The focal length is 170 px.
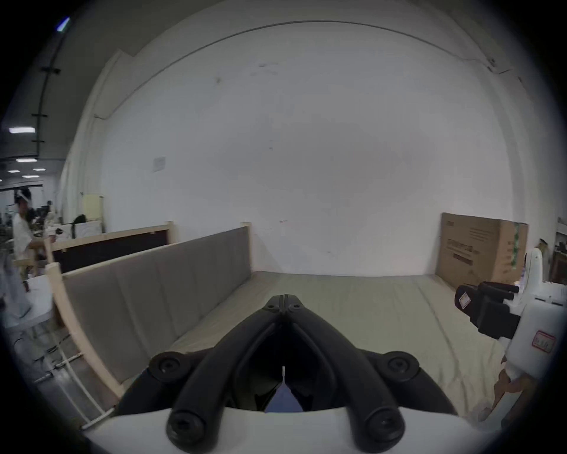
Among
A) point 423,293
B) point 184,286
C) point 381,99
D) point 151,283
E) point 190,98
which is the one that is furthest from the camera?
point 190,98

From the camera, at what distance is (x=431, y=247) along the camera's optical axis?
3.174 feet

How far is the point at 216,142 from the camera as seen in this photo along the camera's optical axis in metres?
1.237

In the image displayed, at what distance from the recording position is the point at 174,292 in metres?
0.504

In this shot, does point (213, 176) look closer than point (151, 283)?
No

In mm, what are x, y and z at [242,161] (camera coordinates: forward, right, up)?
(1208, -318, 514)

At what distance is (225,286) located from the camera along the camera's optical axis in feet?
2.790

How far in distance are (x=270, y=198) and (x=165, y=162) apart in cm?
125.3

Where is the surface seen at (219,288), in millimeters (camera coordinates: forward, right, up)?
(800, -333, -315)

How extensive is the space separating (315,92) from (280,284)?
1443 millimetres

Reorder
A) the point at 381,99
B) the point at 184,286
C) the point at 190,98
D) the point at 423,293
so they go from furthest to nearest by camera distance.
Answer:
the point at 190,98
the point at 381,99
the point at 423,293
the point at 184,286

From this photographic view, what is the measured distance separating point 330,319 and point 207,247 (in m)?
0.645

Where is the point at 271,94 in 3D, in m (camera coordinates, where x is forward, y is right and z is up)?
(1.093, -0.103, 1.089)

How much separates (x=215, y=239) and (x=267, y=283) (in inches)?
18.08

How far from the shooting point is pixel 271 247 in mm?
1240

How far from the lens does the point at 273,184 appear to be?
1.181m

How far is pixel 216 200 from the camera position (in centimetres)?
129.0

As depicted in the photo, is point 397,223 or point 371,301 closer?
point 371,301

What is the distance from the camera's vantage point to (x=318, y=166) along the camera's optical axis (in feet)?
3.608

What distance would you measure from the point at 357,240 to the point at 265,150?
3.049ft

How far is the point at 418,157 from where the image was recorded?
36.27 inches

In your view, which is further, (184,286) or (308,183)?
(308,183)

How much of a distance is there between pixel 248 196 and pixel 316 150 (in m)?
0.601
